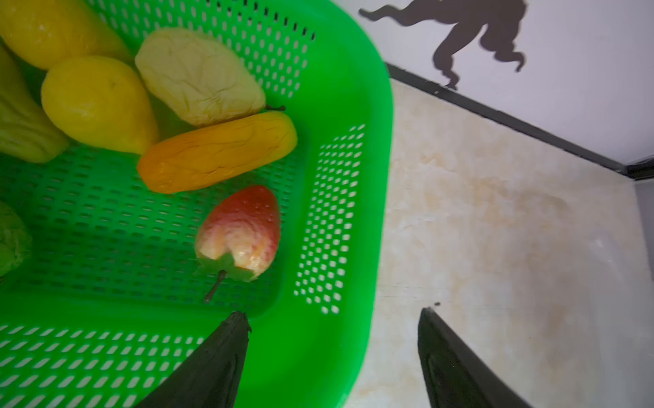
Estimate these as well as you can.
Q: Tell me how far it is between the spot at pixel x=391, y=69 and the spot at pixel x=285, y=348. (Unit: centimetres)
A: About 33.2 cm.
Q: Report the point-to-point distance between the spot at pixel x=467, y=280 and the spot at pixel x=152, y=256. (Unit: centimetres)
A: About 33.8 cm.
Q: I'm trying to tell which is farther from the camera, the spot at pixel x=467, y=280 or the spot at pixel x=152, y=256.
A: The spot at pixel x=467, y=280.
